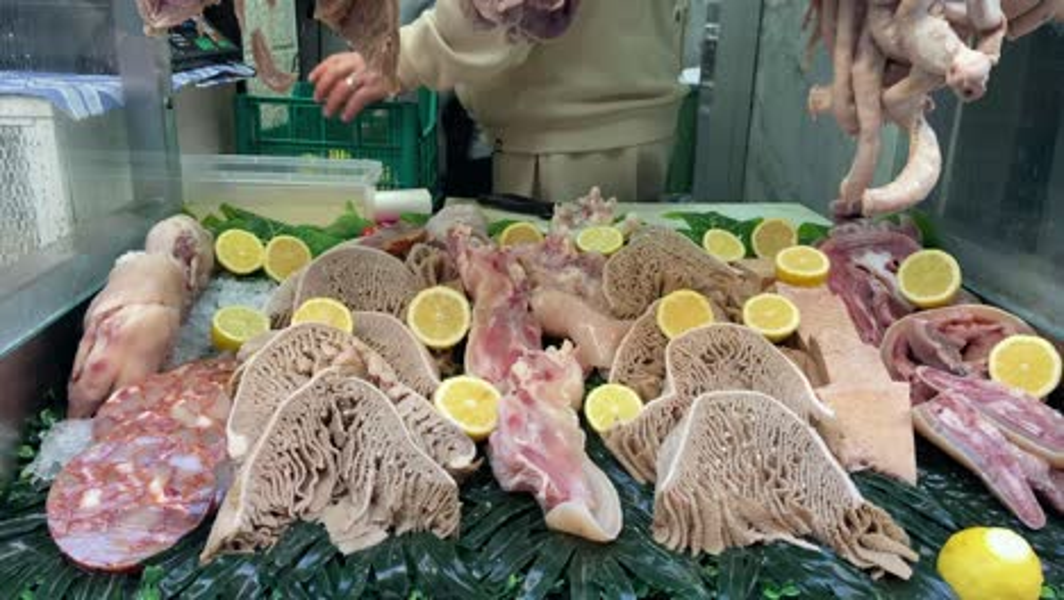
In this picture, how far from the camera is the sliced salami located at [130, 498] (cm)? 119.8
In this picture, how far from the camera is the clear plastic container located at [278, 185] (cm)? 191.4
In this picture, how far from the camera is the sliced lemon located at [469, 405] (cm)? 132.6
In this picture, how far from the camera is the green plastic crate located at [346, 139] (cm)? 227.3
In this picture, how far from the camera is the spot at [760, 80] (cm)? 291.2
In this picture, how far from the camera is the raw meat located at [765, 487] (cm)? 121.6
